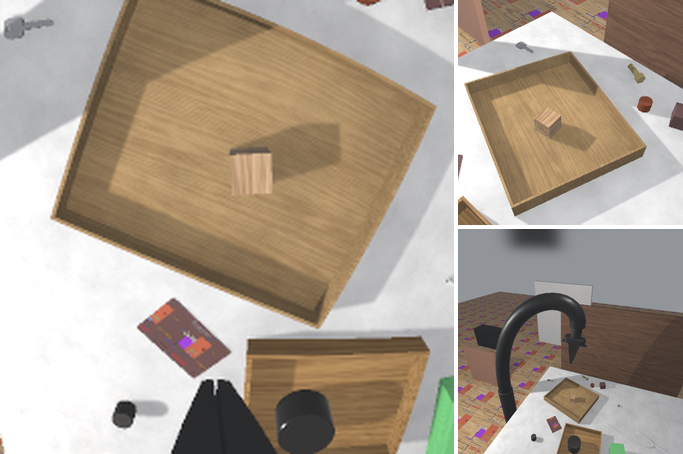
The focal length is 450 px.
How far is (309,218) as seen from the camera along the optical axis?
1.300 ft

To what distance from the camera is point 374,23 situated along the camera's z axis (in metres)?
0.342

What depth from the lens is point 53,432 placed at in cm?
49.8

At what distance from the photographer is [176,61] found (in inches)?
13.93

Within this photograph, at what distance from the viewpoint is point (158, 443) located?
494mm

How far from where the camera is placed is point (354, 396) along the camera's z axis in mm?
461

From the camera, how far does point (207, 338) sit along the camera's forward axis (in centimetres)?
44.1

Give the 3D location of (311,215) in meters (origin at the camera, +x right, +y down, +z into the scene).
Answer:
(0.076, -0.011, 0.395)

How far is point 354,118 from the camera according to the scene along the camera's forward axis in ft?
1.203

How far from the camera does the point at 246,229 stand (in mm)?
400
